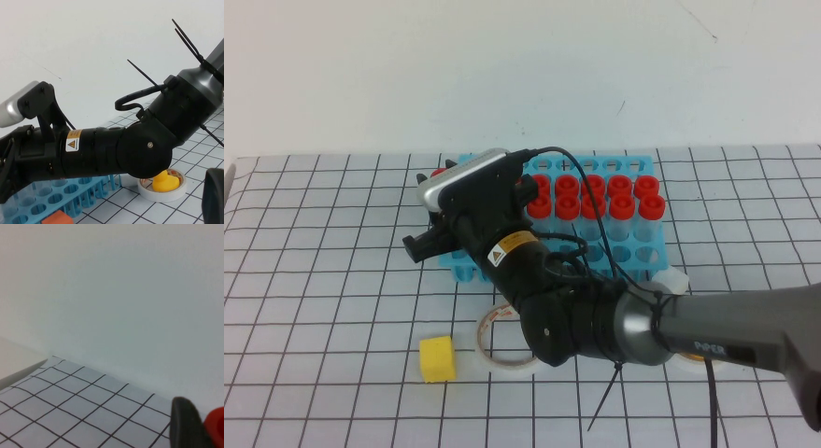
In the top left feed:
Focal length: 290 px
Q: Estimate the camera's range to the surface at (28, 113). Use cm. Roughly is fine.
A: Close to 32 centimetres.
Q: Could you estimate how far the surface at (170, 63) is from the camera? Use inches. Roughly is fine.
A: The camera is 45 inches from the surface at (170, 63).
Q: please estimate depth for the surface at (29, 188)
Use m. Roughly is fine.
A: 0.47 metres, roughly.
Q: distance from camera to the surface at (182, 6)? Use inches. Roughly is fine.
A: 44 inches.
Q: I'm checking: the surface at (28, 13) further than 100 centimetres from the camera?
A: No.
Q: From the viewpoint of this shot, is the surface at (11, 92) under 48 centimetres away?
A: No.
